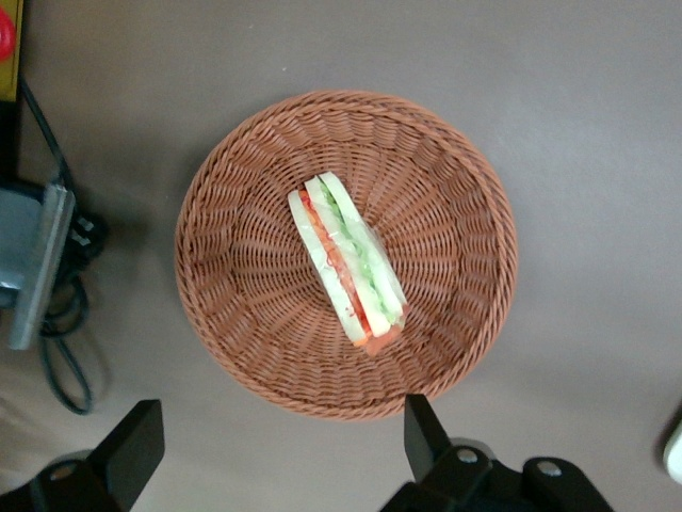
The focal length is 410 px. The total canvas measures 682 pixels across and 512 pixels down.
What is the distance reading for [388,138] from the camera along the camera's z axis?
0.350 m

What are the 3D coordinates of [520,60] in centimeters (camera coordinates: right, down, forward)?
(15.3, -17.5, 35.6)

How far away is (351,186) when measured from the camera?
376 millimetres

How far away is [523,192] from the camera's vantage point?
1.261 feet

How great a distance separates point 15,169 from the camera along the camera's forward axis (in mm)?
395

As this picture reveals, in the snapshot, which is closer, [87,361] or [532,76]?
[532,76]

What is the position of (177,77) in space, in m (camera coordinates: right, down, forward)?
(-0.150, -0.166, 0.370)

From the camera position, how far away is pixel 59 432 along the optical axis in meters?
0.470

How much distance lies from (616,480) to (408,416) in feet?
1.539

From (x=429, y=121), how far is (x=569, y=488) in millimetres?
279

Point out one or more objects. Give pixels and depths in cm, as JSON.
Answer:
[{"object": "sandwich", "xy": [346, 265], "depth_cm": 31.1}, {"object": "basket", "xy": [240, 320], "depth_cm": 40.5}]

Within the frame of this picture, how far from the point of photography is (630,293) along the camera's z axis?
1.330ft

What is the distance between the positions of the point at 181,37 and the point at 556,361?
47.6 centimetres

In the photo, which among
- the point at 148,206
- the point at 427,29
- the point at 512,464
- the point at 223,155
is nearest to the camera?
the point at 223,155

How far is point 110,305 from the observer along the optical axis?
1.401 ft

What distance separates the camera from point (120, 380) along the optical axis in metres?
0.449

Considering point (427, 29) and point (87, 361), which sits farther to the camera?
point (87, 361)

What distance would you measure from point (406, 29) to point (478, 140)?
11.5 cm
